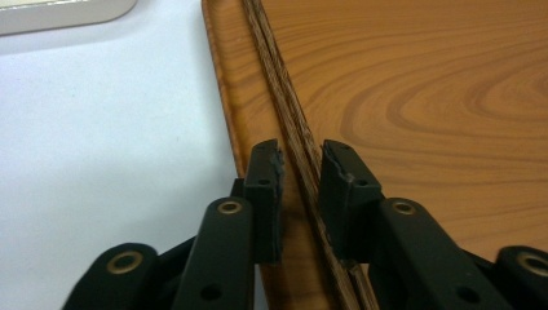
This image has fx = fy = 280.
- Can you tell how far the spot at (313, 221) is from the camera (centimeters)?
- ~11.3 centimeters
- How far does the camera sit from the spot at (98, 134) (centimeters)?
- ~12.9 centimeters
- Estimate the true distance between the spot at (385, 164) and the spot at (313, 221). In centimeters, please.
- ~4.4 centimeters
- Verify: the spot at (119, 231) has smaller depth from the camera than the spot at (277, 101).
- yep
